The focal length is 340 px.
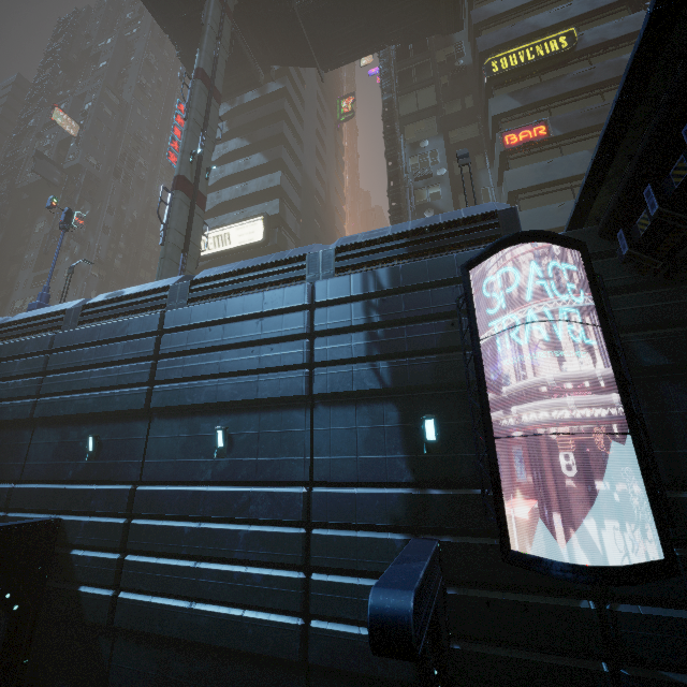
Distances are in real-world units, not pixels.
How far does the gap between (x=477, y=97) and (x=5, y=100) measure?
90960 millimetres

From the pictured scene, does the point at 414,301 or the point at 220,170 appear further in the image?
the point at 220,170

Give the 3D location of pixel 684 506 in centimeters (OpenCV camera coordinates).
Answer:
(625, 298, 630)

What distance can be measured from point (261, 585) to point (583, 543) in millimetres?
7256

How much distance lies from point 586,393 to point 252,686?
10.2m

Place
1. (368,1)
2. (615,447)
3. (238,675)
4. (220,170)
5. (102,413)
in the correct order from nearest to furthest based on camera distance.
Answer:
1. (615,447)
2. (238,675)
3. (102,413)
4. (368,1)
5. (220,170)

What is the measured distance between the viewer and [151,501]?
1032cm

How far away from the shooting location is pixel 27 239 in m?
47.2

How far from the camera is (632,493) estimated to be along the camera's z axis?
664 centimetres

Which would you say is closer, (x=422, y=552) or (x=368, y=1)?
(x=422, y=552)

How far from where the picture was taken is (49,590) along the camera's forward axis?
10.6 meters

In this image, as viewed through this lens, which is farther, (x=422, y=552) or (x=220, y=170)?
(x=220, y=170)

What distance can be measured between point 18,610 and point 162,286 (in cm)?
1112

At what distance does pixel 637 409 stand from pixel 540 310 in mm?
2781

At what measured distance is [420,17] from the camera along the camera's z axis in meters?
26.0

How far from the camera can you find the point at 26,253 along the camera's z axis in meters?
46.3

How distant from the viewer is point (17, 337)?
16406mm

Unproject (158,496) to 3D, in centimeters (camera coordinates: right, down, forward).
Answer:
(-555, 459, 1030)

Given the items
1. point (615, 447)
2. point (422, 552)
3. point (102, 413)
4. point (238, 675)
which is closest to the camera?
point (422, 552)

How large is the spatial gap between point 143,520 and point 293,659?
582 cm

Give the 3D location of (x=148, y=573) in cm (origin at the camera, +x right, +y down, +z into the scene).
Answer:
(-546, 646, 963)

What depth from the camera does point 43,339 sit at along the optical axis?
1471 cm

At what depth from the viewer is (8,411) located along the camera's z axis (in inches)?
553
